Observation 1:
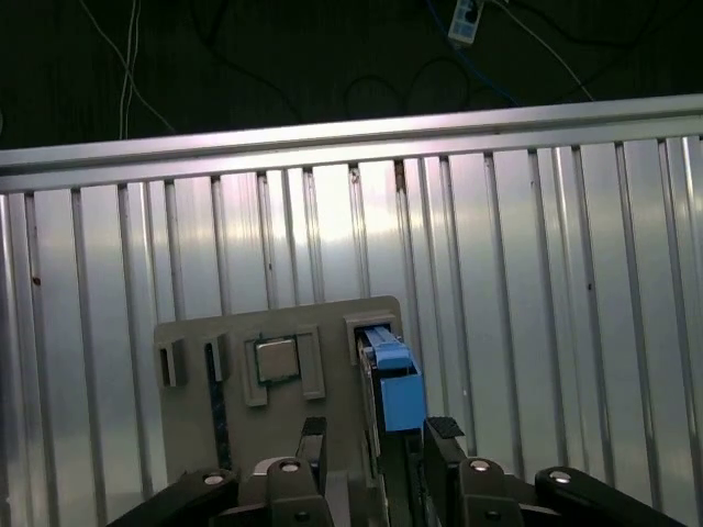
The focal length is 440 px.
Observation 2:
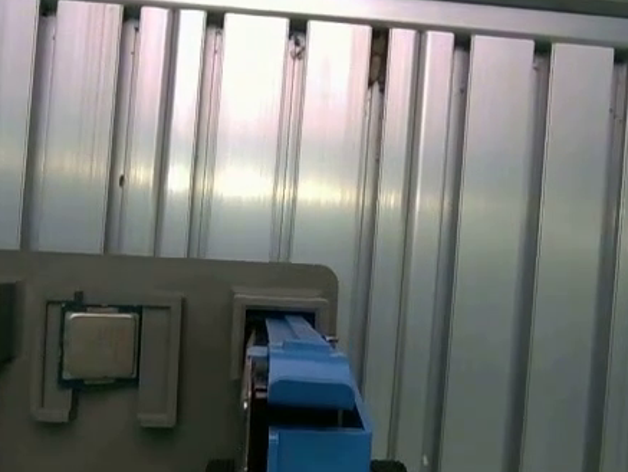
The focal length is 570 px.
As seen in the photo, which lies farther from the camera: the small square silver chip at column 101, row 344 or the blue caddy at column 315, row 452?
The small square silver chip
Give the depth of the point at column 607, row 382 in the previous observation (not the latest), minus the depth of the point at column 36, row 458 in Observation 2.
13.6 cm
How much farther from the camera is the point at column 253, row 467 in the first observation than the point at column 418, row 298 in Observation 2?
7.8 cm
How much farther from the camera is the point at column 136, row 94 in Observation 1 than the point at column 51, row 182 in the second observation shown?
93.7 cm
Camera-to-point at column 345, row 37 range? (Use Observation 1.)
121.8 cm
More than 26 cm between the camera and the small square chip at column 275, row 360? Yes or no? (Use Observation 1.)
Yes
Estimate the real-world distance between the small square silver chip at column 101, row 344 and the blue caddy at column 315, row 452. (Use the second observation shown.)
16.4 cm
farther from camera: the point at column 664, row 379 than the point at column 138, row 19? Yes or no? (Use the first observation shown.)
No
